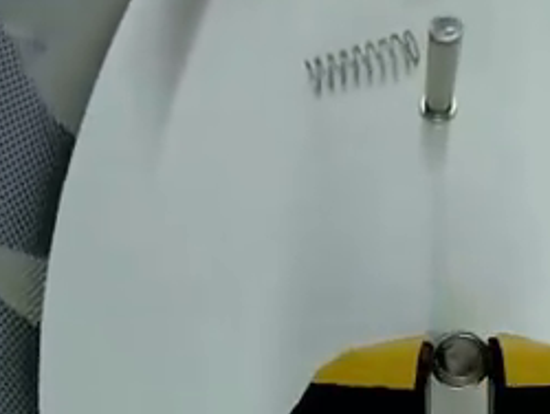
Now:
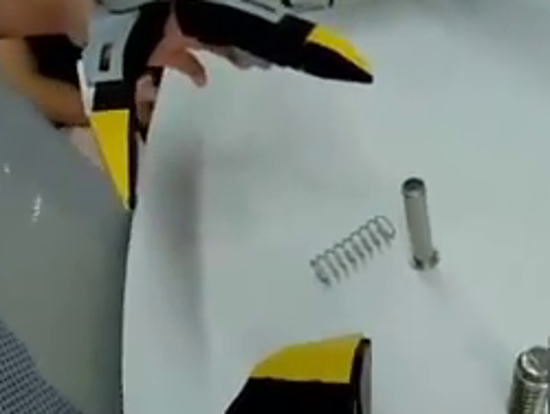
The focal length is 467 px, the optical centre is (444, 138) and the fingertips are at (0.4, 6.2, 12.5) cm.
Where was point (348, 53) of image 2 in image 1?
out of view
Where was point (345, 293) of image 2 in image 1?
[335, 112]
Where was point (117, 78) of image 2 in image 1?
out of view
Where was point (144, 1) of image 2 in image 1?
out of view
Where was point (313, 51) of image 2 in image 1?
out of view
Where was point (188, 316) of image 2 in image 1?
[167, 78]
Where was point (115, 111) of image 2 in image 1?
out of view
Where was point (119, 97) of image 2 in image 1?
out of view
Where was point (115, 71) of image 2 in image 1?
out of view
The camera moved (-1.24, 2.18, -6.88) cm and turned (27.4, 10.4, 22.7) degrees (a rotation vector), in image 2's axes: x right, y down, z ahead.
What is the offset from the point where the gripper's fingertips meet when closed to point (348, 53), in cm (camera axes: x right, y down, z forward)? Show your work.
Same point in image 1: out of view, so can't triangulate
Estimated depth ≈ 27.0 cm
Right of the camera ≈ -5.7 cm
Down from the camera ≈ -5.0 cm
From the fingertips = (right, down, depth) - fingertips = (-5.7, -5.0, 27.0) - (0.4, 6.2, 12.5) = (-6.1, -11.2, 14.5) cm
Would the fingertips close on that exact spot? no
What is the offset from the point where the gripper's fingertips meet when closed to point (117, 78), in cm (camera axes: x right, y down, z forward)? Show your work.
Same point in image 1: out of view, so can't triangulate
Estimated depth ≈ 18.3 cm
Right of the camera ≈ -15.7 cm
Down from the camera ≈ -2.9 cm
From the fingertips = (right, down, depth) - fingertips = (-15.7, -2.9, 18.3) - (0.4, 6.2, 12.5) = (-16.1, -9.1, 5.8) cm
Would the fingertips close on that exact spot? no
